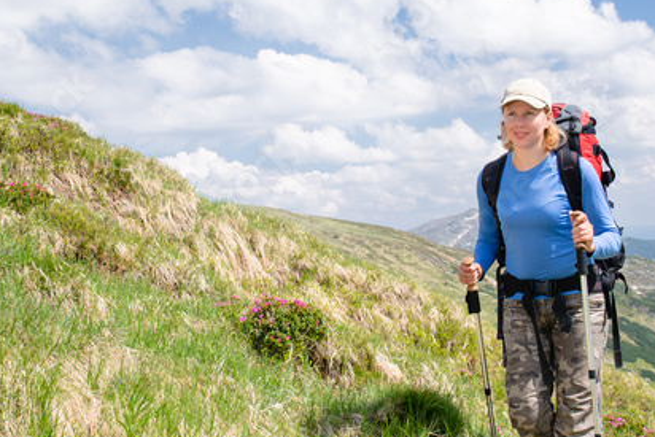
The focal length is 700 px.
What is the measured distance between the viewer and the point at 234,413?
6534 millimetres

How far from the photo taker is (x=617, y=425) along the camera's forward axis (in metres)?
12.4

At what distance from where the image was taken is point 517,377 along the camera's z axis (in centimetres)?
636

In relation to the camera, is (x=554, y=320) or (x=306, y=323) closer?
(x=554, y=320)

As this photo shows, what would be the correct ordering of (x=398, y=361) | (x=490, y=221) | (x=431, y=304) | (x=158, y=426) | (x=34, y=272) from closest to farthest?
(x=158, y=426), (x=490, y=221), (x=34, y=272), (x=398, y=361), (x=431, y=304)

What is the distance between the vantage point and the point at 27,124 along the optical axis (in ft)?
51.3

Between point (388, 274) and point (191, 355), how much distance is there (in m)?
10.0

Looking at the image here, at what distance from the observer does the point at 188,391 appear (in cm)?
647

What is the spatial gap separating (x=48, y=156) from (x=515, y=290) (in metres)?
11.1

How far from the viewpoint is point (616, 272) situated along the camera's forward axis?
6.40 m

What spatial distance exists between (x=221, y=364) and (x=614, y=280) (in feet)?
13.8

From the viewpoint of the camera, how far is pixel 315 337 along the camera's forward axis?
10.3 metres

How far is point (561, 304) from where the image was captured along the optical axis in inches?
242

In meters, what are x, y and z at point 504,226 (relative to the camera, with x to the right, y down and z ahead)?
(1.64, 0.08, 6.38)

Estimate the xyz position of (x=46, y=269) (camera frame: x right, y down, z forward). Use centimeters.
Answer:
(-362, 68, 921)

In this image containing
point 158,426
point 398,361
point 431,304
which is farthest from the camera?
point 431,304

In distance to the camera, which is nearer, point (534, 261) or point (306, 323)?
point (534, 261)

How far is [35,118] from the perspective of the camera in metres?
17.1

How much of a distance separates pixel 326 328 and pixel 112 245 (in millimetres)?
3926

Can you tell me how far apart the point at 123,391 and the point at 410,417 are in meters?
3.06

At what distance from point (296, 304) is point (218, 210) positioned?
5388 mm

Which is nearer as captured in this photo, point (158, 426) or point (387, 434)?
point (158, 426)

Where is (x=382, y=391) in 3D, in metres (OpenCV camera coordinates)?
(0.67, 2.06, 8.25)
